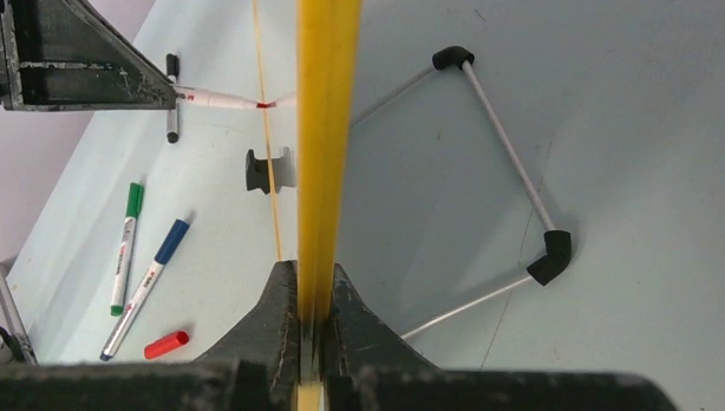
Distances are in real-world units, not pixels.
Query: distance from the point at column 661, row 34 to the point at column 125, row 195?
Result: 490 mm.
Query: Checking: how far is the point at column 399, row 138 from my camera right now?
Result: 316 mm.
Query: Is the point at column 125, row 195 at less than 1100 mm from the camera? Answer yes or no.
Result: Yes.
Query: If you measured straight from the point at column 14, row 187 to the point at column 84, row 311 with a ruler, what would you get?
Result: 352 mm.
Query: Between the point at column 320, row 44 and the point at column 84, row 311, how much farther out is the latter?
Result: 428 mm.
